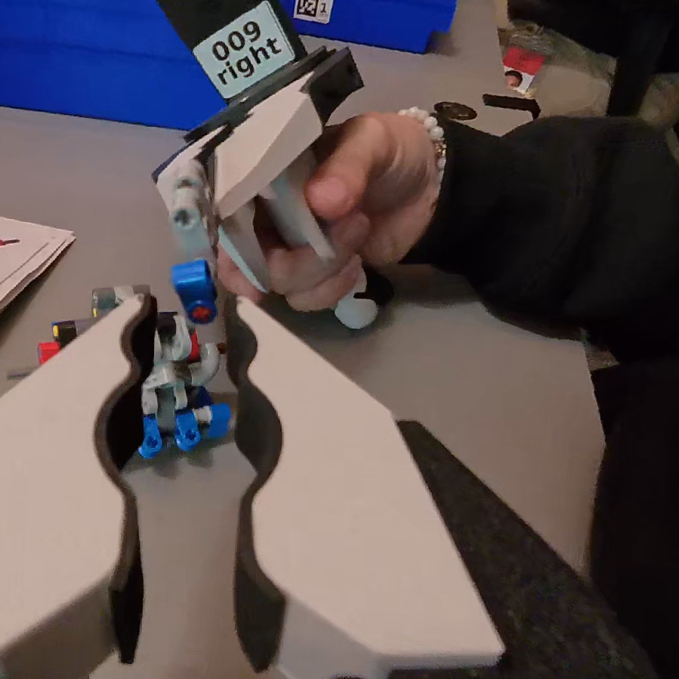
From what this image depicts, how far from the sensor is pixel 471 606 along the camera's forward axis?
0.239ft

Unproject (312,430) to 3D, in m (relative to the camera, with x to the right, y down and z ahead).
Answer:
(-0.005, 0.014, 0.096)

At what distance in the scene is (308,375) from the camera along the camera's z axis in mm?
108

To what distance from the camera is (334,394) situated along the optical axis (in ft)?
0.34

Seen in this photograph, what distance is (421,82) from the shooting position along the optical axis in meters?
0.63

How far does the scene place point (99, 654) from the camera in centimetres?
6.5

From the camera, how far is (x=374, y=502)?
84 mm

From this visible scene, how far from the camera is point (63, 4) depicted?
37.1cm

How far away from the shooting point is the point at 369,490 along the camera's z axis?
86 millimetres

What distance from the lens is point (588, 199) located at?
323 mm
